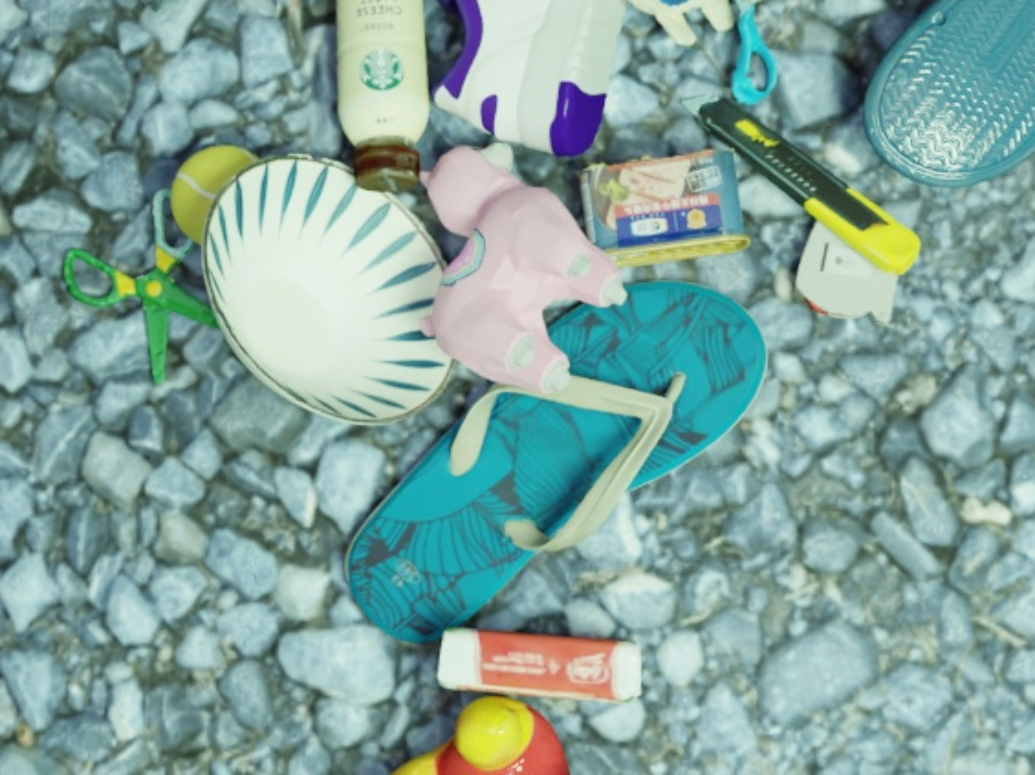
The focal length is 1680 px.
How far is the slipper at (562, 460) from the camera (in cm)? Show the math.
Opposite edges: (349, 591), (743, 306)
Actual span across the line of sight ≈ 29.0 cm
Span in the image = sqrt((743 - 349)^2 + (591 - 306)^2) = 486 px
Distance from the camera = focal length * actual span / span in the image = 1680 * 29.0 / 486 = 100.2 cm
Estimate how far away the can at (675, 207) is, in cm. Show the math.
Opposite edges: (585, 222), (739, 200)
Actual span across the line of sight ≈ 9.4 cm
Span in the image = sqrt((739 - 585)^2 + (222 - 200)^2) = 156 px
Distance from the camera = focal length * actual span / span in the image = 1680 * 9.4 / 156 = 101.2 cm
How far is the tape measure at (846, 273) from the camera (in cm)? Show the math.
Opposite edges: (800, 255), (891, 317)
Actual span across the line of sight ≈ 6.7 cm
Span in the image = sqrt((891 - 800)^2 + (317 - 255)^2) = 110 px
Distance from the camera = focal length * actual span / span in the image = 1680 * 6.7 / 110 = 102.3 cm
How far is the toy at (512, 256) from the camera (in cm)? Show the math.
Opposite edges: (509, 151), (509, 387)
Actual span across the line of sight ≈ 13.9 cm
Span in the image = 387 - 151 = 236 px
Distance from the camera = focal length * actual span / span in the image = 1680 * 13.9 / 236 = 98.9 cm
